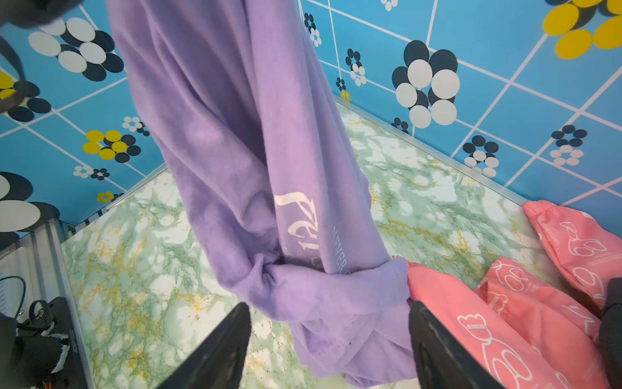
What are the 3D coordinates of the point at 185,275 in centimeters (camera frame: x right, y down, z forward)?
(-27.4, 15.7, 41.5)

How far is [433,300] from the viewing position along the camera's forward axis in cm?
26.7

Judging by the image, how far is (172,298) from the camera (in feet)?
1.299

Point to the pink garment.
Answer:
(507,316)

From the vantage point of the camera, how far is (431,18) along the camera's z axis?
0.380m

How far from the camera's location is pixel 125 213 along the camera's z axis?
0.503 meters

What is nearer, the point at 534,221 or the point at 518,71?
the point at 518,71

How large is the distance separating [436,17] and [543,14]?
14.5 centimetres

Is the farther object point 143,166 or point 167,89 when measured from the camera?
point 143,166

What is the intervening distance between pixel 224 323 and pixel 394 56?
0.533 meters

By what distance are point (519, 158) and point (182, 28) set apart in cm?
53.3

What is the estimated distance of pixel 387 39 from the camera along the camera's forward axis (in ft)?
1.501

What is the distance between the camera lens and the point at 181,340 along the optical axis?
0.359 m

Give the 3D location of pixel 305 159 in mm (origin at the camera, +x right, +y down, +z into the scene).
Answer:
(-12, -15, 121)

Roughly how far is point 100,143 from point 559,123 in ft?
2.971

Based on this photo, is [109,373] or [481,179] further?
[481,179]

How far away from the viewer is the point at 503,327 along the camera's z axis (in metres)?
0.244

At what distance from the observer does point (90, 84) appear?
441 millimetres
